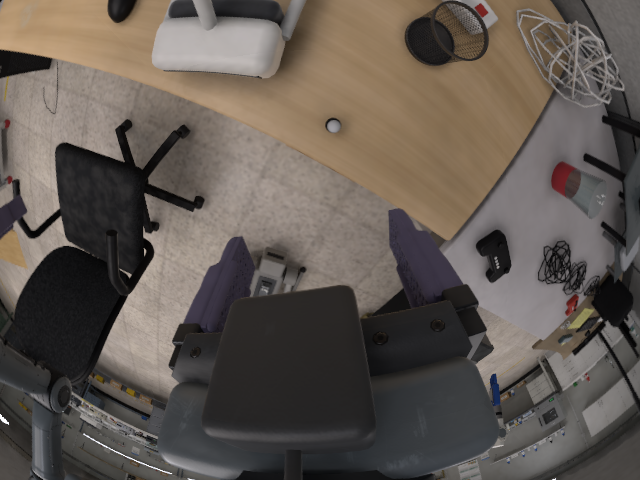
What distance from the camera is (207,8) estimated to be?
14.7cm

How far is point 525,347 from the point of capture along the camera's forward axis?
8.004 feet

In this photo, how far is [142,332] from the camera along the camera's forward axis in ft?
6.058

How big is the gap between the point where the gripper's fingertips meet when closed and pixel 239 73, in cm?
23.1

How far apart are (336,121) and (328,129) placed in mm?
16

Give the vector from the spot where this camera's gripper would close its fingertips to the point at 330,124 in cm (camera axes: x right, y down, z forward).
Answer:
(1.6, -16.0, 15.1)

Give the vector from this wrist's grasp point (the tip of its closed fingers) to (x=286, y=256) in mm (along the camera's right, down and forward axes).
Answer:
(-172, 85, 1090)

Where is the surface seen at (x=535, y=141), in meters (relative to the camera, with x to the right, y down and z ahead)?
(0.439, -0.201, 0.325)

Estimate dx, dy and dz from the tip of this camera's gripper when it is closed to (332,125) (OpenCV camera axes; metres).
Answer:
(0.019, -0.158, 0.150)

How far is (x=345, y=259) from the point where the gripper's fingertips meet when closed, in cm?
123.3

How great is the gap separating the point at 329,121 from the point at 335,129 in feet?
0.084

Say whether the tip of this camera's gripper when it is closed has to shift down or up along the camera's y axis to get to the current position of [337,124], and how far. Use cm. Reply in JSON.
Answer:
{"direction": "up", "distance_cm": 16.0}

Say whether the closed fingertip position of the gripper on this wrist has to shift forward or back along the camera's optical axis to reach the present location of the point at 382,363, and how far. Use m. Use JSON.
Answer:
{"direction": "back", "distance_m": 0.101}

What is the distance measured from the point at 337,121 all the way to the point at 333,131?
0.016m

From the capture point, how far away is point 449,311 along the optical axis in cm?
6.6

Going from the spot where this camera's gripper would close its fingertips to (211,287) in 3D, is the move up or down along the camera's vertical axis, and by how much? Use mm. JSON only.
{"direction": "down", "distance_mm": 24}

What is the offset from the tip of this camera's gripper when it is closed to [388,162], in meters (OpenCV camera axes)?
(0.111, -0.124, 0.206)

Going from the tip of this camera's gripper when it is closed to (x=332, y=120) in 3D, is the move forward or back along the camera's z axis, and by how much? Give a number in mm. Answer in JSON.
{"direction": "forward", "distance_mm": 153}

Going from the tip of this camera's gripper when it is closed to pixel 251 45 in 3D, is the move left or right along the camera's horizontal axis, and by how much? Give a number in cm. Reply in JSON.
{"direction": "left", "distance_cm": 7.4}

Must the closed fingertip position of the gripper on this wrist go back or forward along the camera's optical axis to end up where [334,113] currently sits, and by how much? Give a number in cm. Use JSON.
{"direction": "forward", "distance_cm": 16.3}
